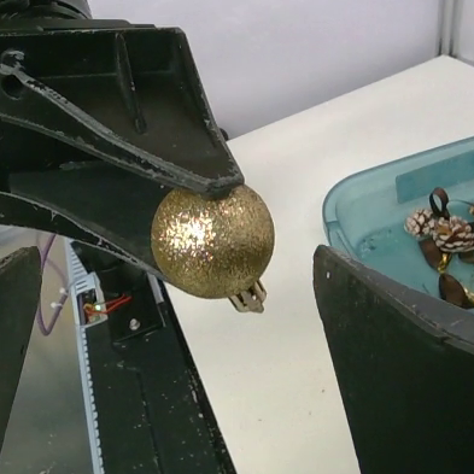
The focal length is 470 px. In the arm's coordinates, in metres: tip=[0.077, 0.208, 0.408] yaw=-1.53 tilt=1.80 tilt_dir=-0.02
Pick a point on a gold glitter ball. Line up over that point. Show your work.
Gold glitter ball: at (212, 245)
Spot straight below the gripper: (175, 254)
Offset right in the image: about 0.014 m
Offset up in the image: about -0.012 m
Image right, in the arm's axes = (cos(yaw), sin(yaw)) = (cos(-1.53), sin(-1.53)) = (0.041, -0.999)
Image up, in the arm's axes = (-sin(yaw), cos(yaw)) = (0.999, 0.041)
Move = offset right * image right + offset up * image up = 0.014 * (0.041, -0.999) + (-0.012) * (0.999, 0.041) = (-0.011, -0.014) m
New position = tip + move = (0.077, 0.208) + (-0.011, -0.014) = (0.066, 0.194) m
Length of the move = sqrt((-0.011)^2 + (-0.014)^2) = 0.018 m
Lined up already (within 0.02 m)? 0.018 < 0.02, so yes
